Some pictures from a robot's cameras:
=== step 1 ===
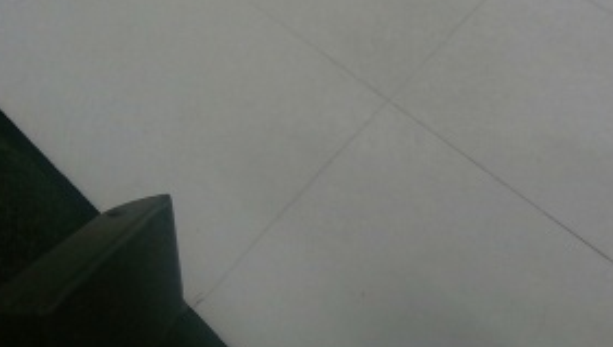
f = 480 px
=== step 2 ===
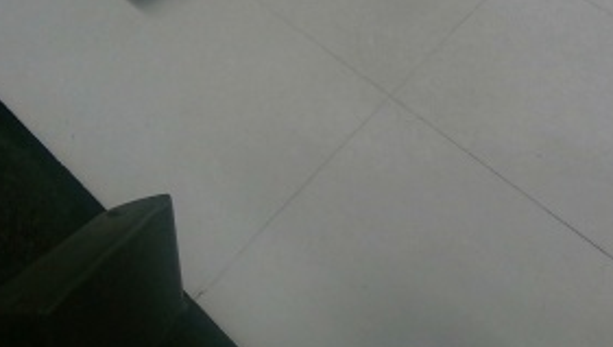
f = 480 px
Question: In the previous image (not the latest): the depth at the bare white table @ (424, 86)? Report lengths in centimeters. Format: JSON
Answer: {"result_cm": 19.3}

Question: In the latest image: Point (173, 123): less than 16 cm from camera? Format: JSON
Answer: {"result": false}

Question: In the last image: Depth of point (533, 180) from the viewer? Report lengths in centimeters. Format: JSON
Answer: {"result_cm": 17.1}

